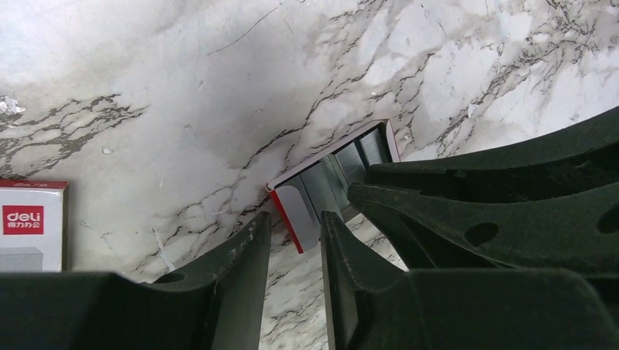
With the gripper as reference, the outer box at column 33, row 200 sits to the left.
